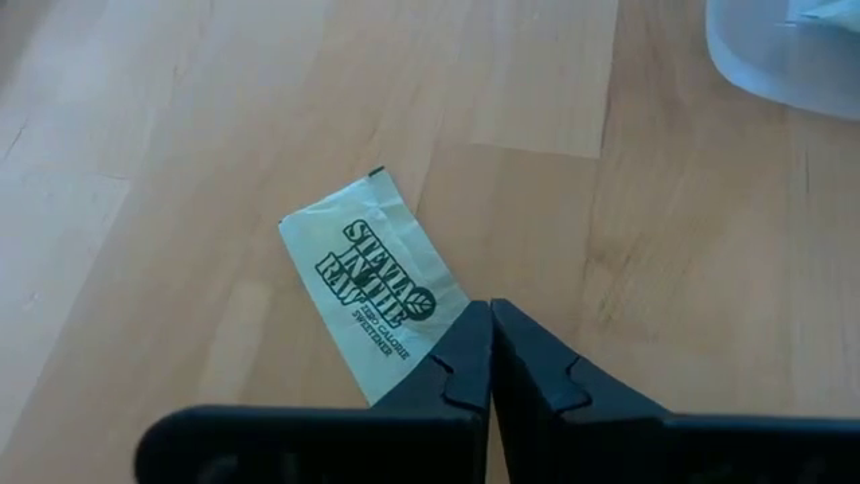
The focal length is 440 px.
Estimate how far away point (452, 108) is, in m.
0.122
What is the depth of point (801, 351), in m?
0.092
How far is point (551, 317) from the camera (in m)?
0.101
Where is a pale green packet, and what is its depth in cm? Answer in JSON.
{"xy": [390, 297], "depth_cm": 10.7}
